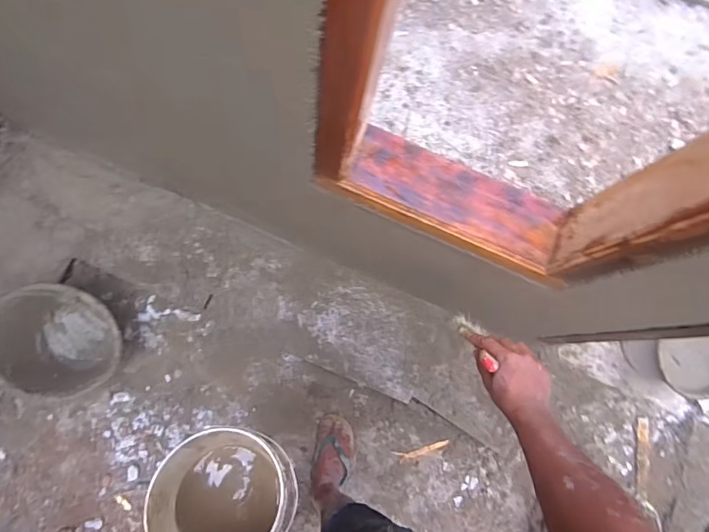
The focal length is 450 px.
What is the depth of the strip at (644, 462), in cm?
137.7
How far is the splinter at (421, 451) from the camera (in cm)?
133.3
